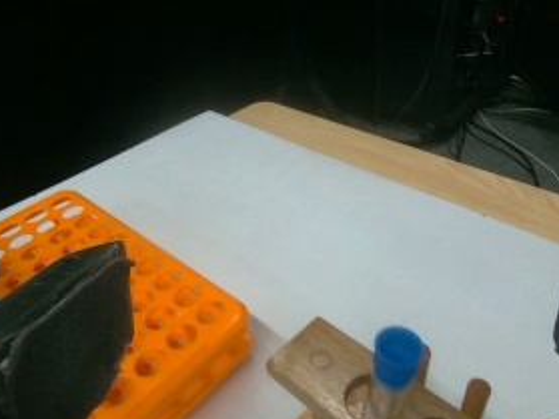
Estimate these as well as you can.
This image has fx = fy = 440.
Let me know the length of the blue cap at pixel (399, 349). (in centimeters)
Around 2 cm.

